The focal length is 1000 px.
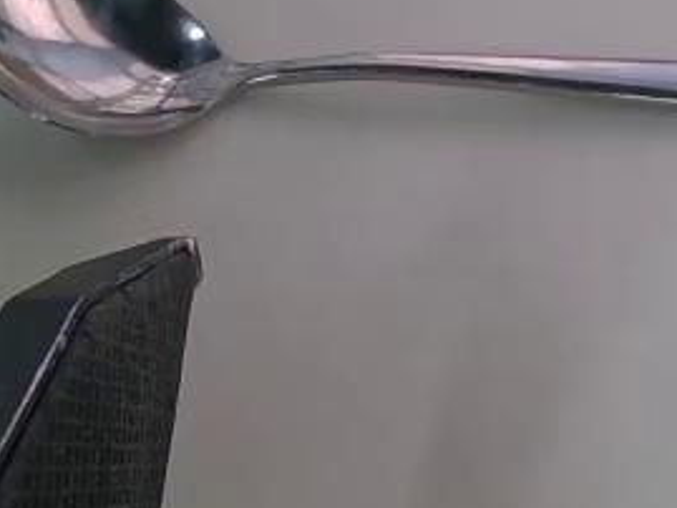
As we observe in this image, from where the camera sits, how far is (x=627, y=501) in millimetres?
150

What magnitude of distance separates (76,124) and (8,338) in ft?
0.362

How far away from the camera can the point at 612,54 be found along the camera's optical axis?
200mm

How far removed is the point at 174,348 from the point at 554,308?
88 millimetres

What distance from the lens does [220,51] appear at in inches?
7.71

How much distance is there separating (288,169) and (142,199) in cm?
2.7

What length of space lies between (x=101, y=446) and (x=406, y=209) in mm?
109

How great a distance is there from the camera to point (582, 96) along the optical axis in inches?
7.60

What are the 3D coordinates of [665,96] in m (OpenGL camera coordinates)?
(0.065, 0.031, -0.192)

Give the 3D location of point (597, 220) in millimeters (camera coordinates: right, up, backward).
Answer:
(47, 6, -178)

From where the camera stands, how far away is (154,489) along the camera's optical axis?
9.0 cm

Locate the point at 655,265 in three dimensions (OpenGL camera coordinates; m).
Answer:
(0.056, -0.002, -0.172)

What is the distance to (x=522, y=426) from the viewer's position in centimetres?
15.8

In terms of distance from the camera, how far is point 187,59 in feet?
0.632

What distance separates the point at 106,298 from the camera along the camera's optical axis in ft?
0.271

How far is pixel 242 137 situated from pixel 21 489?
128 mm

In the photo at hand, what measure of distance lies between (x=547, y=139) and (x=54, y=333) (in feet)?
0.431

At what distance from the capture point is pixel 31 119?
0.618 feet
